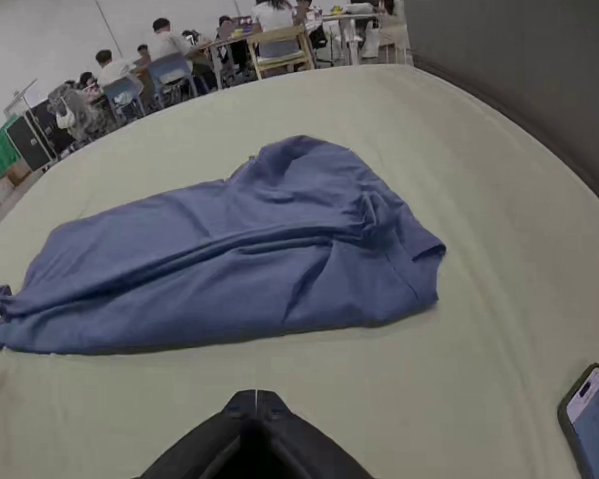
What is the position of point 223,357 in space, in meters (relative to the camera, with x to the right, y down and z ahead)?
(-0.064, 0.101, 0.216)

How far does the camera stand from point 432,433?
5.94 inches

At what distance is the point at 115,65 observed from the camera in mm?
2391

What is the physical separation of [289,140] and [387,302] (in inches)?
12.44

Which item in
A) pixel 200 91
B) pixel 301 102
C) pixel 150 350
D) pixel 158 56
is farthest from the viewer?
pixel 200 91

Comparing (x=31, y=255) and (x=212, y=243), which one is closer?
(x=212, y=243)

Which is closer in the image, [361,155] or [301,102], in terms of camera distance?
[361,155]

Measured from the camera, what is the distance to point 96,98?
288.4 centimetres

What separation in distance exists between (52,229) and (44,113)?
536.8 centimetres

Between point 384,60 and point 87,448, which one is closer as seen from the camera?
point 87,448

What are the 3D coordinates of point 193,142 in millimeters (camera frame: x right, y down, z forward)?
(-249, -244, 618)

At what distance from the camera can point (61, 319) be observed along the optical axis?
10.64 inches

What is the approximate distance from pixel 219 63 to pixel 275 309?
3631 millimetres

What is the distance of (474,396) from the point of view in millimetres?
163

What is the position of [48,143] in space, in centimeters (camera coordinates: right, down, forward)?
(-436.3, -198.6, 340.4)

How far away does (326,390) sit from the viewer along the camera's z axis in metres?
0.187

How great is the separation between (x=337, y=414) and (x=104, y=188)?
0.691 metres

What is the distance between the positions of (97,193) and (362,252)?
2.066 feet

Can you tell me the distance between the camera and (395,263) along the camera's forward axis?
26.2 cm

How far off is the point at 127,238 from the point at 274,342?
30.0 centimetres

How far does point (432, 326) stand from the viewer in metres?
0.212

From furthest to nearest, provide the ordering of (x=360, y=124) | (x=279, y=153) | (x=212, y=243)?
(x=360, y=124)
(x=279, y=153)
(x=212, y=243)

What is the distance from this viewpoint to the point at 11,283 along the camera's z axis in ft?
1.218
